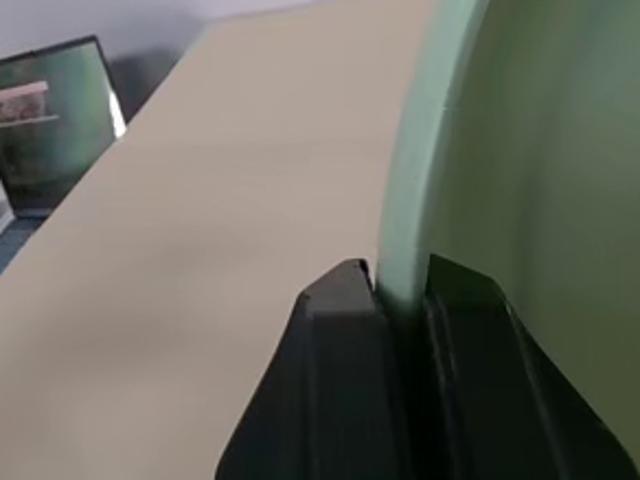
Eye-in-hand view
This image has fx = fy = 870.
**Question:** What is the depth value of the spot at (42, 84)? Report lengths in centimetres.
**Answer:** 99.0 centimetres

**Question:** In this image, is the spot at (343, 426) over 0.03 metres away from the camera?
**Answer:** yes

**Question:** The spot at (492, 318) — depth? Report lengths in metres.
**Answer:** 0.078 metres

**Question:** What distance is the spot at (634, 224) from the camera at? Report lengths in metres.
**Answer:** 0.124 metres

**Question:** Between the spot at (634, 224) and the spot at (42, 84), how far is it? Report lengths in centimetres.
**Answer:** 95.7 centimetres

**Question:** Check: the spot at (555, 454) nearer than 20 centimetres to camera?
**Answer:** yes

